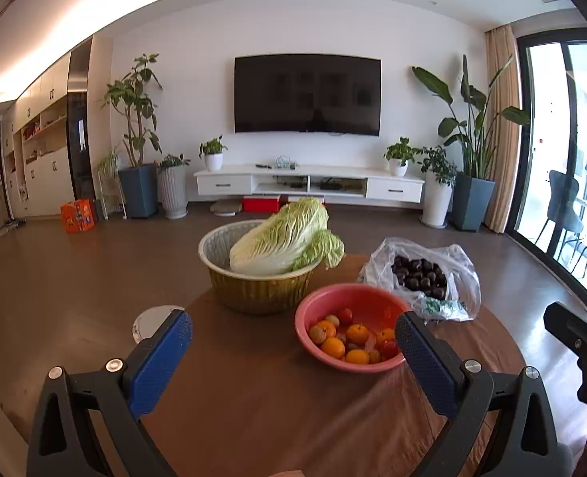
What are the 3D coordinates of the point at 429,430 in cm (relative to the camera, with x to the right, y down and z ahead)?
(17.9, 25.1, 21.2)

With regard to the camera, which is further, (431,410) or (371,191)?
(371,191)

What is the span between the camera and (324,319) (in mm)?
411

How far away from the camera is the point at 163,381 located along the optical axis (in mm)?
74

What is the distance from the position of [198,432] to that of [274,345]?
0.617ft

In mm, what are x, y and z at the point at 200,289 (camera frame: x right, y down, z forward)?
(-515, 280, 1279)

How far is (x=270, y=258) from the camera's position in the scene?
42.7 centimetres

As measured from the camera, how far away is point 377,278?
1.443 feet

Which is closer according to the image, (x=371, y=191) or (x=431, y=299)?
(x=431, y=299)

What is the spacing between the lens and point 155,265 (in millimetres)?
1475

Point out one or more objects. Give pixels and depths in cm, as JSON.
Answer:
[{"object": "TV stand", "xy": [309, 185], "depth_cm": 206.3}, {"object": "gold basin", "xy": [257, 290], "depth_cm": 40.2}, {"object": "napa cabbage", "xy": [285, 238], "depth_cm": 43.2}, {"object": "small white disc", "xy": [153, 320], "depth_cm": 60.8}, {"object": "round brown table", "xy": [261, 406], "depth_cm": 26.8}]

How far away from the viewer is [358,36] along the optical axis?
167.5 cm

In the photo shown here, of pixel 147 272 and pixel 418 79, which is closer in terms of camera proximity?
pixel 147 272

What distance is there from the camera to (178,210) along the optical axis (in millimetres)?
2182

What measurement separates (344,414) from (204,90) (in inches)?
101.08

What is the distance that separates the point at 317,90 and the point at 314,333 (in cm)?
216.3

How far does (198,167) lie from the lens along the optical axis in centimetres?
227.0

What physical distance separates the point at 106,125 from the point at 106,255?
1.687m
